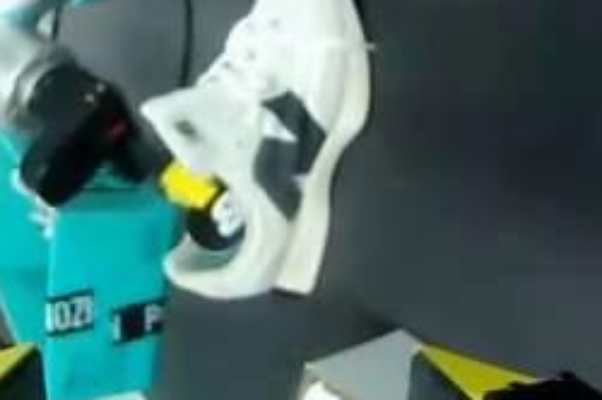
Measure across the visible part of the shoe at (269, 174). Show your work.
Actual span ≈ 23.2 cm
Edge pixels: (244, 18), (288, 289)
Apparent span = √((288 − 244)² + (289 − 18)²) = 275 px
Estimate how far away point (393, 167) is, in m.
0.370
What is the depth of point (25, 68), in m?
0.432
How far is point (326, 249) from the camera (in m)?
0.424
